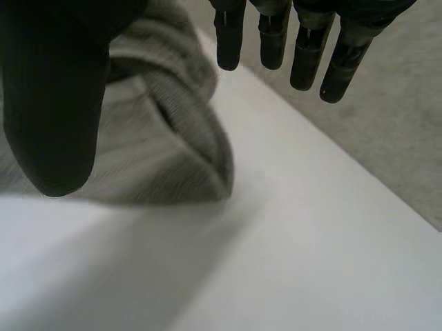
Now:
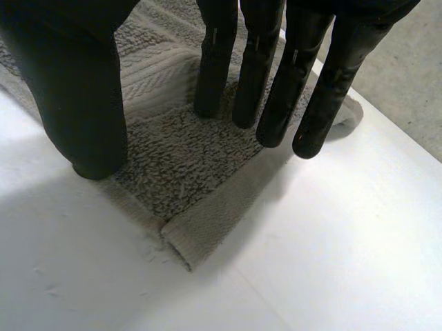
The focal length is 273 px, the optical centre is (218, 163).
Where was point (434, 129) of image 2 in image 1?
[419, 193]
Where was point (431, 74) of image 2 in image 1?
[414, 147]
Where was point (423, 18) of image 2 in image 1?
[404, 102]
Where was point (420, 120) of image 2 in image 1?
[408, 184]
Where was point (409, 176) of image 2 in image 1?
[399, 242]
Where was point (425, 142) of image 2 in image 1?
[412, 203]
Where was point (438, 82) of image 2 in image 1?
[421, 154]
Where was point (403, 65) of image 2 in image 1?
[391, 138]
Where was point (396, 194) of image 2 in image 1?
[388, 262]
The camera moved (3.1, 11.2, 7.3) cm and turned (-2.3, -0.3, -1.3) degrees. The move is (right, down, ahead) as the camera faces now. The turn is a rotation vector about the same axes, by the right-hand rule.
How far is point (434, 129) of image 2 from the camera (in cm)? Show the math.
In image 1: (419, 193)
Lens distortion: small
With the camera's turn undone = (419, 193) rotated by (2.3, 0.3, 1.3) degrees = (420, 187)
Disparity in y = 187 − 129 = 58 px
Pixels from centre = 187 − 163 = 24 px
Depth = (focal length × move down − pixels from centre × move ahead) / disparity = (273 × 11.2 − 24 × 7.3) / 58 = (3057.6 − 175.2) / 58 = 2882.4 / 58 = 49.7 cm
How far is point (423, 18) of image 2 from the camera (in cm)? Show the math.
In image 1: (404, 102)
Lens distortion: small
With the camera's turn undone = (404, 102) rotated by (2.3, 0.3, 1.3) degrees = (409, 94)
Disparity in y = 94 − 18 = 76 px
Pixels from centre = 94 − 163 = -69 px
Depth = (focal length × move down − pixels from centre × move ahead) / disparity = (273 × 11.2 − (-69) × 7.3) / 76 = (3057.6 − (-503.7)) / 76 = 3561.3 / 76 = 46.9 cm
